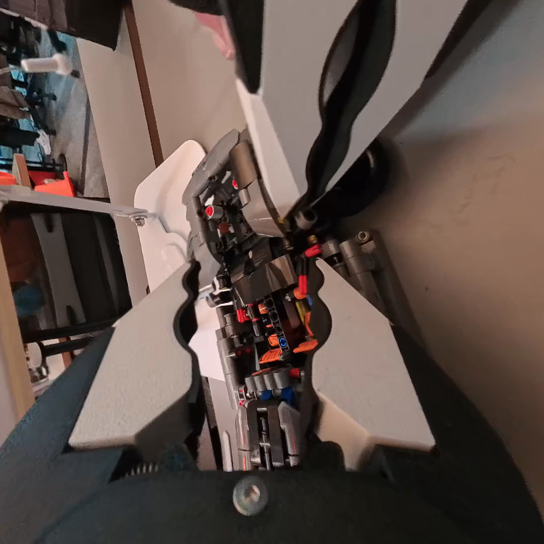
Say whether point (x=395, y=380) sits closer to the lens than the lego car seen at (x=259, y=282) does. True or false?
true
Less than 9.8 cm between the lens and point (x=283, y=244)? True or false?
false
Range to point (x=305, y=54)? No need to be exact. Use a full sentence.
Point (x=305, y=54) is at a depth of 8 cm.
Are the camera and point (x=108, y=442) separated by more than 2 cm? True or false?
true
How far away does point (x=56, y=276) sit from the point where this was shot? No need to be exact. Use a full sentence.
Point (x=56, y=276) appears at a camera distance of 96 cm.
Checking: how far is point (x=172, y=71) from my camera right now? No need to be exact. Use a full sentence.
Looking through the camera, point (x=172, y=71) is about 28 cm away.
